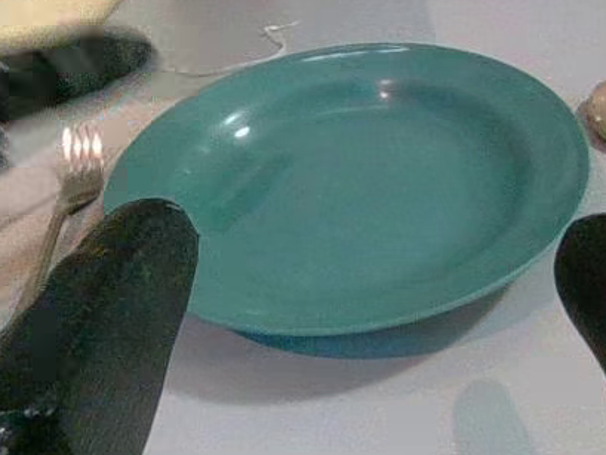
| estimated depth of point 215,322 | 0.216 meters. |
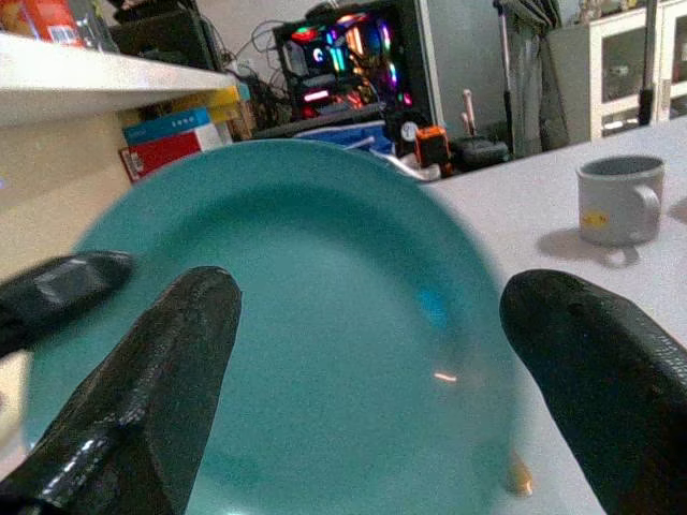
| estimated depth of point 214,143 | 0.866 meters. |
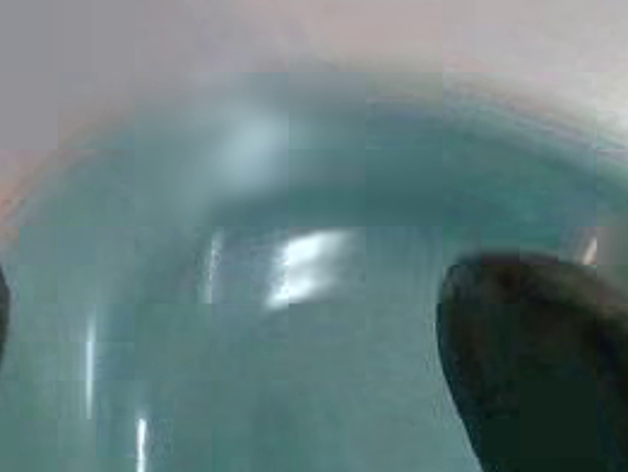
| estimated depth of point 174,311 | 0.187 meters. |
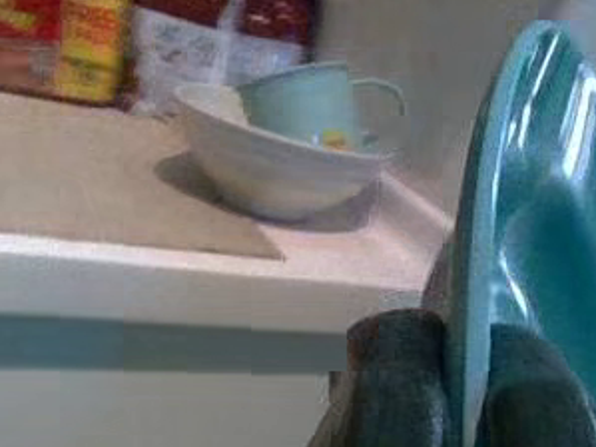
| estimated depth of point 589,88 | 0.183 meters. |
